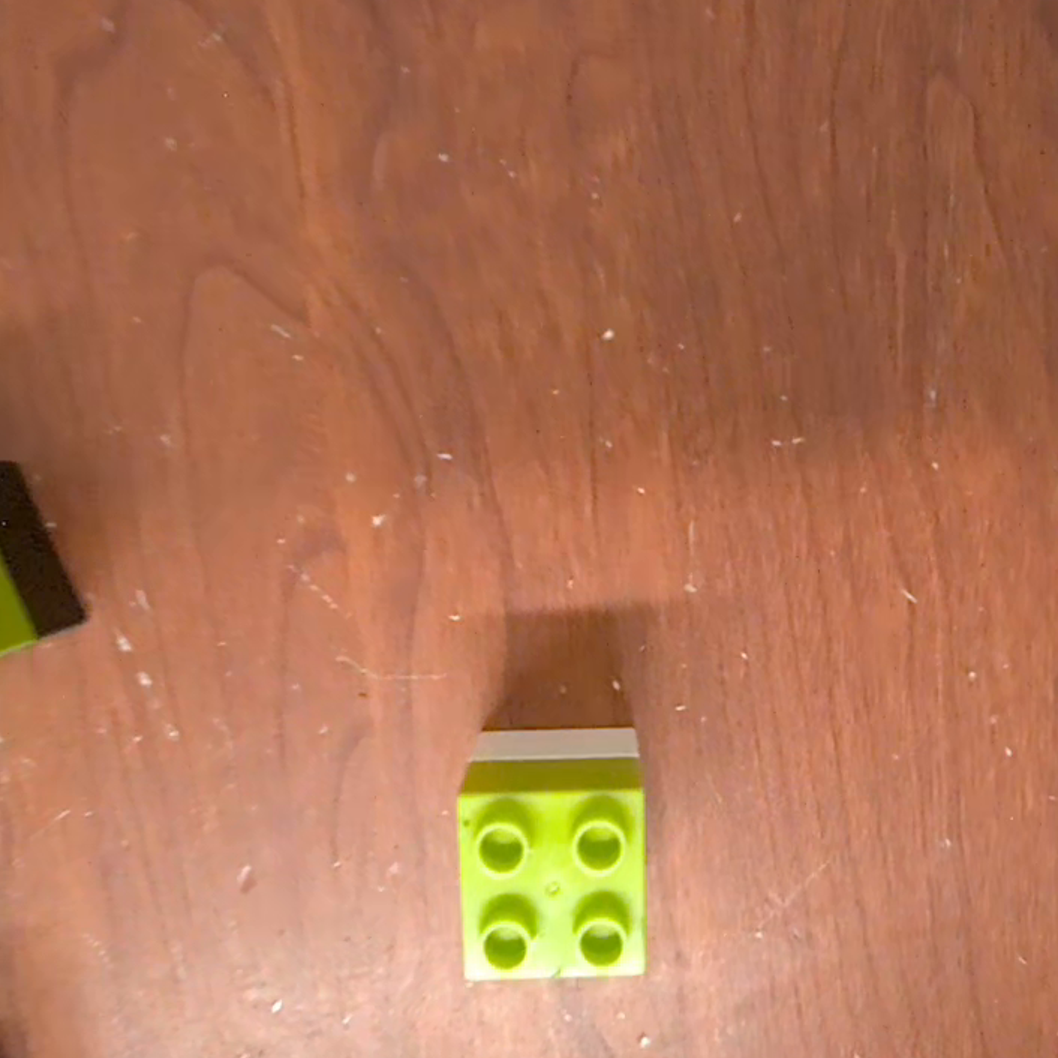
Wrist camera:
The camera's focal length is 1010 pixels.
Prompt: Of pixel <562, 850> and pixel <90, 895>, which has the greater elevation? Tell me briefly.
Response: Of pixel <562, 850> and pixel <90, 895>, pixel <562, 850> is higher.

